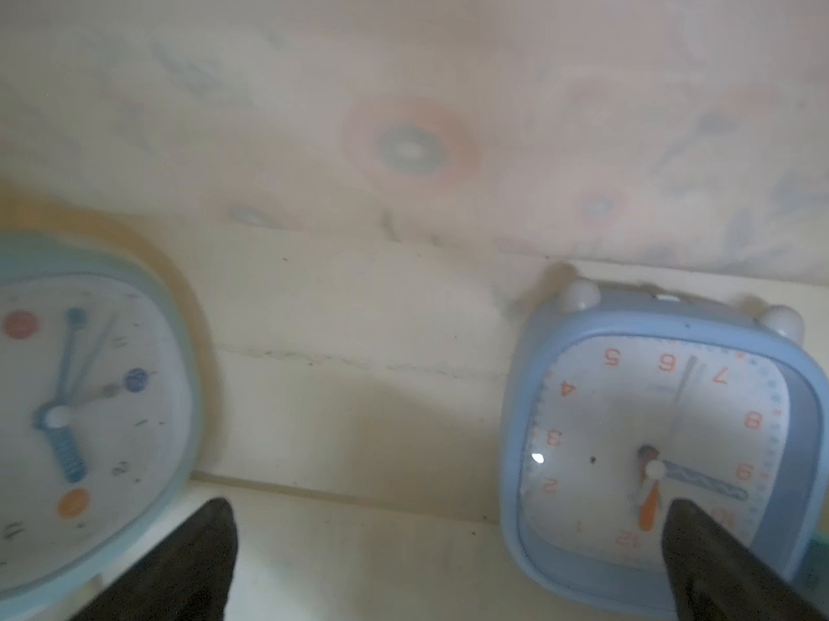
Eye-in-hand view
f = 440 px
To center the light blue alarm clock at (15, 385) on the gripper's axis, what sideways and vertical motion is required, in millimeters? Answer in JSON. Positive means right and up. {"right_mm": -130, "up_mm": 3}
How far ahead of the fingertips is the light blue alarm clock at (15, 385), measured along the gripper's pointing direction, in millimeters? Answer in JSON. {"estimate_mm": 39}
